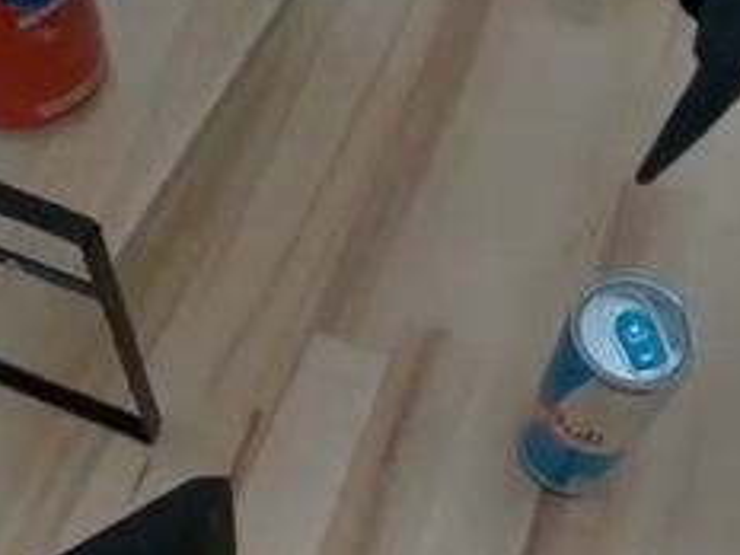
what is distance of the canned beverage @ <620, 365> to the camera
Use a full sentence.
The depth of the canned beverage @ <620, 365> is 15.7 inches.

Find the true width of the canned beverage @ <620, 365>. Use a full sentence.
The width across the canned beverage @ <620, 365> works out to 1.9 inches.

